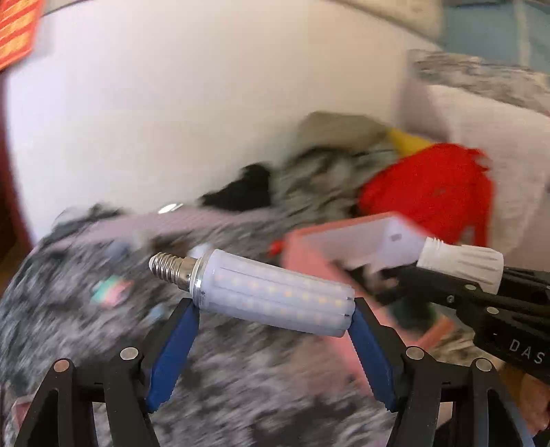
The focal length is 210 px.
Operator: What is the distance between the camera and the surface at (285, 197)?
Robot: Somewhere near 610 mm.
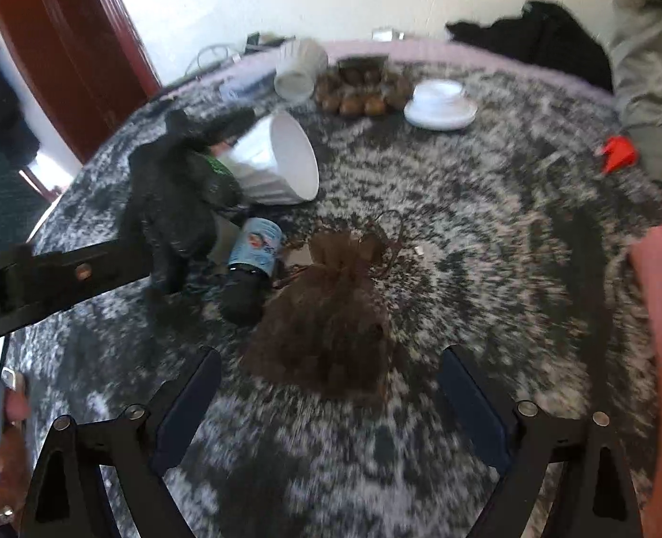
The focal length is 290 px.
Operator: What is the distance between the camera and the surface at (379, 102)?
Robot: Somewhere near 217 mm.
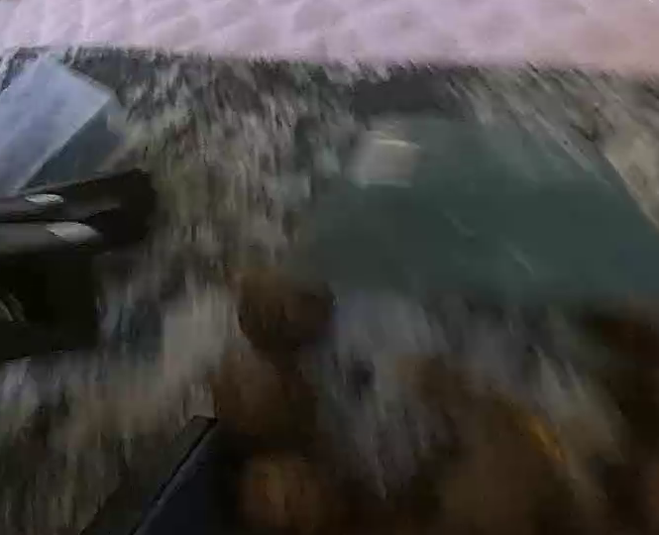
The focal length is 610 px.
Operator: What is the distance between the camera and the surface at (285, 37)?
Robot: Somewhere near 180 mm.
